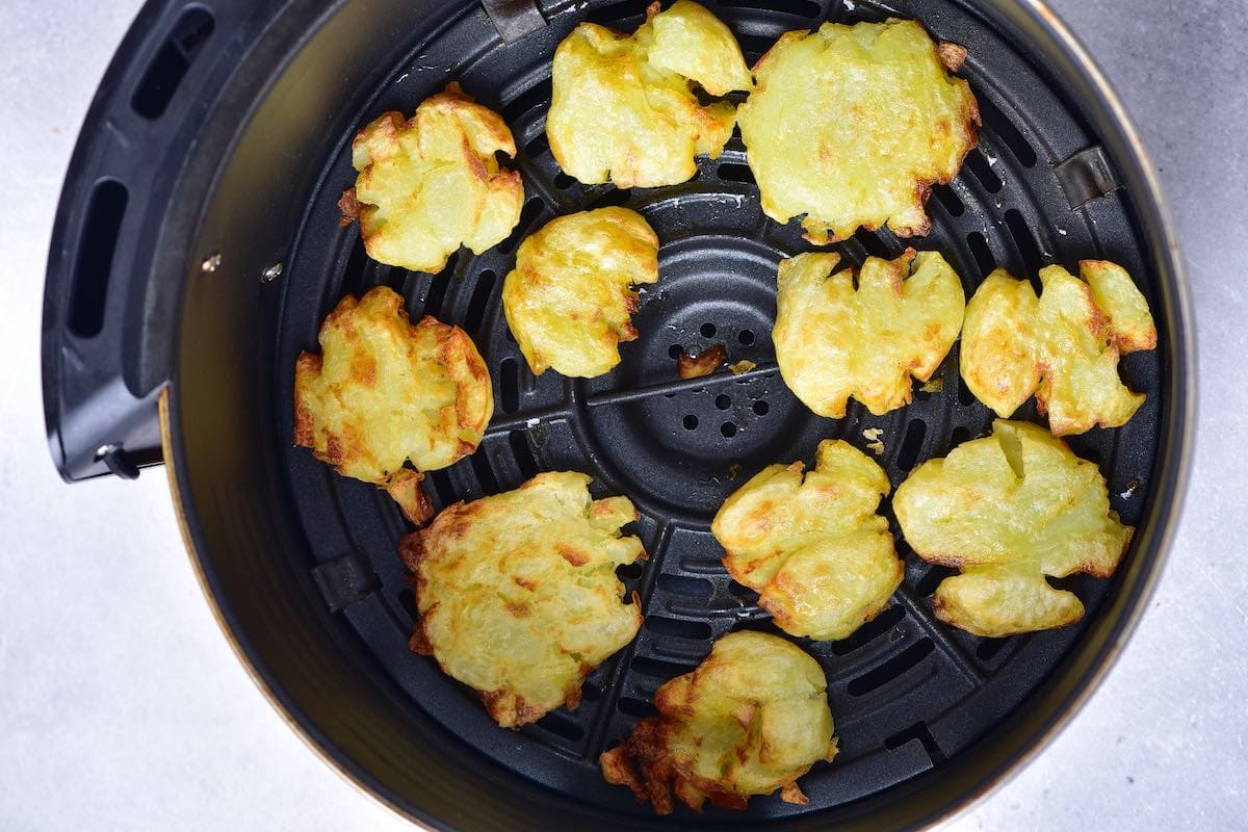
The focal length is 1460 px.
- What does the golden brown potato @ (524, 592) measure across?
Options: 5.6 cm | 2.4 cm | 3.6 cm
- 5.6 cm
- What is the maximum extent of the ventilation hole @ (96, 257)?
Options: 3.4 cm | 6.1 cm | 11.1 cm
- 3.4 cm
